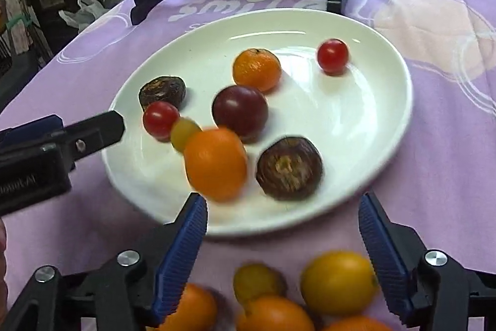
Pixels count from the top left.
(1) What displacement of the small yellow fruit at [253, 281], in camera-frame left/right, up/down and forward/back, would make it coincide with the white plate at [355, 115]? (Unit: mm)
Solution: 72 mm right, 87 mm up and 91 mm forward.
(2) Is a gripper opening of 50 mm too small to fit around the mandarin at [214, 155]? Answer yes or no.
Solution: No.
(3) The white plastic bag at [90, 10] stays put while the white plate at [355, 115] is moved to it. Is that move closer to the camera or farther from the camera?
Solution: Farther.
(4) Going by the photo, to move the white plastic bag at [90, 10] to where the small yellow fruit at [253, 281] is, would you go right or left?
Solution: Right.
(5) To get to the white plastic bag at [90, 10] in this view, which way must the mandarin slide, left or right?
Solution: Left.
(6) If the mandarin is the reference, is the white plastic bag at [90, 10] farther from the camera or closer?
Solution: Farther.
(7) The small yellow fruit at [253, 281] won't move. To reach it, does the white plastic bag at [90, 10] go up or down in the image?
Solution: Down.
